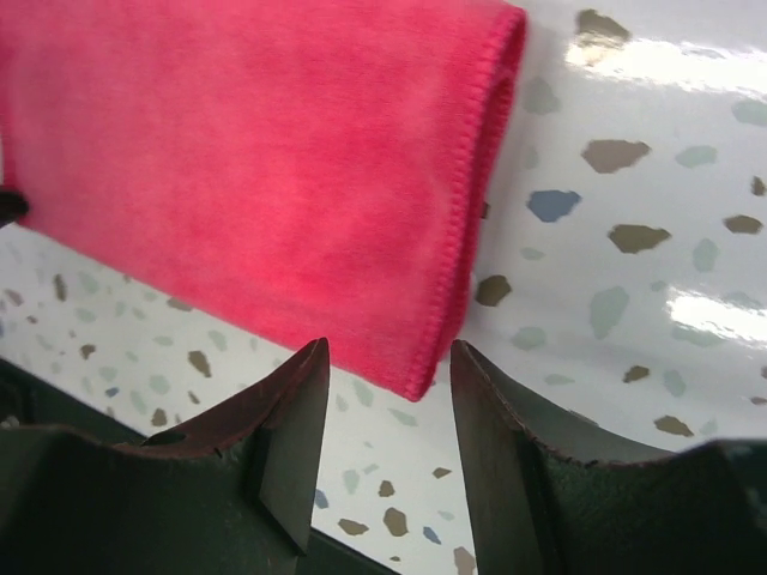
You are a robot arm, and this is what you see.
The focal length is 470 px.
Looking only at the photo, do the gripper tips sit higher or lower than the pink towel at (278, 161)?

lower

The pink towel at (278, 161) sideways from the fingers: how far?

1.8 inches to the left

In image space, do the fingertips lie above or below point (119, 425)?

above

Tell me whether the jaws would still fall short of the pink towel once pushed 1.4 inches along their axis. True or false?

true

